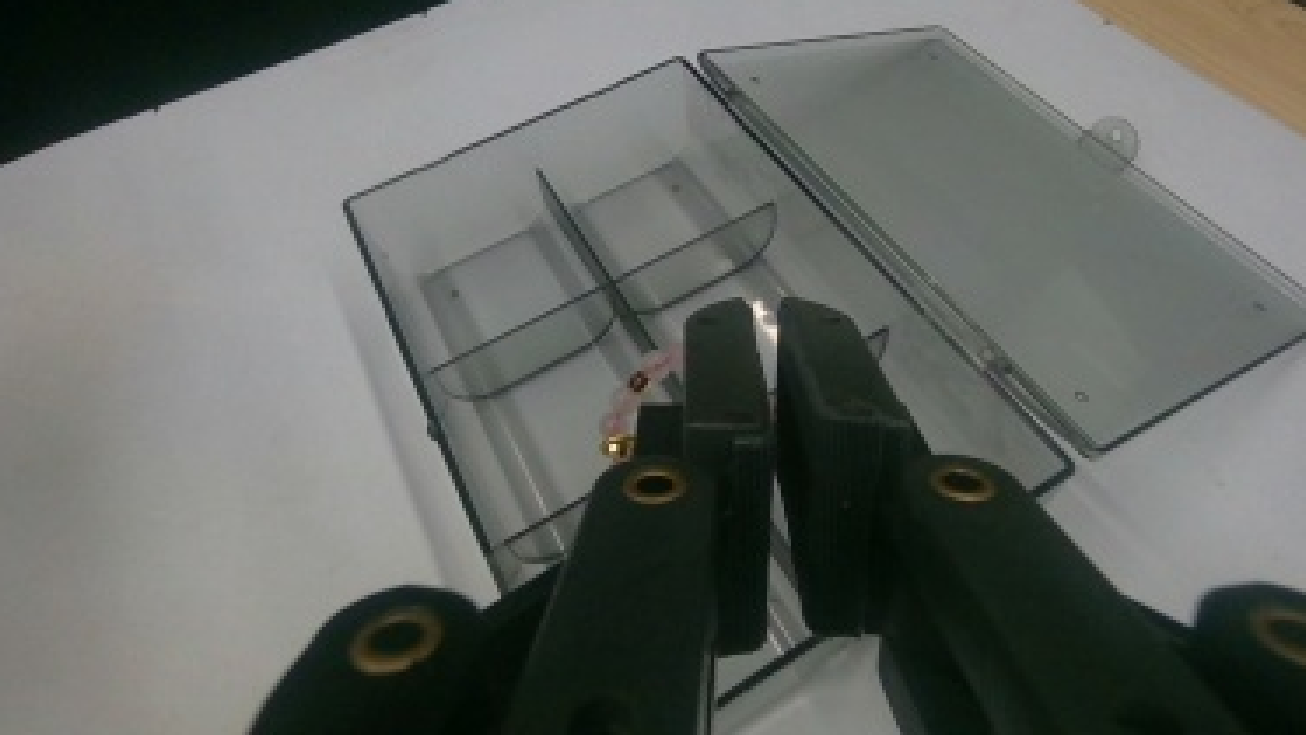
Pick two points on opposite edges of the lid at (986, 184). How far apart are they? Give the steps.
Real size: about 18.5 cm
Opposite edges: (827, 39), (1207, 386)
Apparent size = sqrt((1207 - 827)^2 + (386 - 39)^2) = 515 px
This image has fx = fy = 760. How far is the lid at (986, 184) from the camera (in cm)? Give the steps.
Depth = focal length * real size / apparent size = 760 * 18.5 / 515 = 27.3 cm
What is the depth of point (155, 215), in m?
0.310
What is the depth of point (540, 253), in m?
0.279
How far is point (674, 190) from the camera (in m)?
0.292
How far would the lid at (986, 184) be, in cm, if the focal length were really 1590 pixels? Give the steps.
Depth = focal length * real size / apparent size = 1590 * 18.5 / 515 = 57.1 cm
